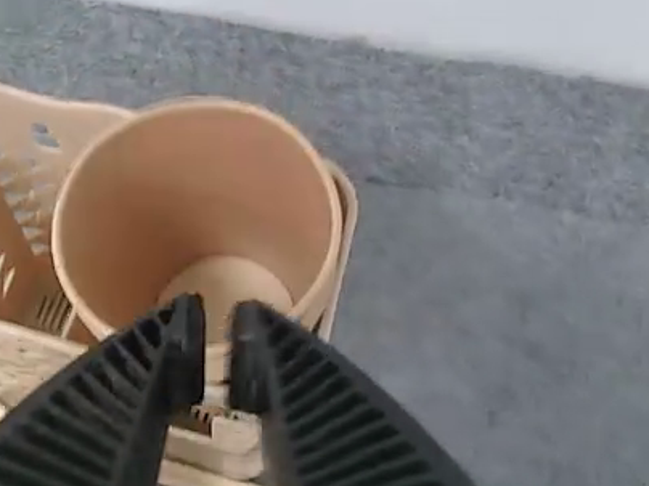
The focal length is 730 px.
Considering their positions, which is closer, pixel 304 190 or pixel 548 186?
pixel 304 190

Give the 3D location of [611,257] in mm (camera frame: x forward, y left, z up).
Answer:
(399, -147, -7)

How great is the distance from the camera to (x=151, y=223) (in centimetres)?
22.9

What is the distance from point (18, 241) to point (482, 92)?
0.893 feet

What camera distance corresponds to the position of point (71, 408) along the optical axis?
99 millimetres

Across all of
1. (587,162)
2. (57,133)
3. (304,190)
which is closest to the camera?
(304,190)

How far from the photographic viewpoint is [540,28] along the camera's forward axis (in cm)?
42.2

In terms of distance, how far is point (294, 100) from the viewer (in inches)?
16.43

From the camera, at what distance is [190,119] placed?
0.669 ft

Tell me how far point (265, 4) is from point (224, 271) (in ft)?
0.735

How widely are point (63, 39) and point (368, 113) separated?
18.6cm

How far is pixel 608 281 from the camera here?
15.50 inches

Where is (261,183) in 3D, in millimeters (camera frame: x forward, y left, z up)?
(223, 19, 18)

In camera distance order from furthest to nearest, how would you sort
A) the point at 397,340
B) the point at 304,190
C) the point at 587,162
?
1. the point at 587,162
2. the point at 397,340
3. the point at 304,190

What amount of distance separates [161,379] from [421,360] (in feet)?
0.873

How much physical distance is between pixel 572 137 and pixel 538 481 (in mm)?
189

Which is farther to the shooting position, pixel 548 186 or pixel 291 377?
pixel 548 186

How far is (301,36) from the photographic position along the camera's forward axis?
43.6 centimetres

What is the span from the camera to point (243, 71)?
1.379 feet

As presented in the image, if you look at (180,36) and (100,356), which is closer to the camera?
(100,356)

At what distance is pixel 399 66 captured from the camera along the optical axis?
1.428 ft

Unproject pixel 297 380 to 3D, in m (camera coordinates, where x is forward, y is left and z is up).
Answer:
(0.107, 0.004, -0.020)

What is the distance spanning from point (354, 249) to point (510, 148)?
0.110 meters
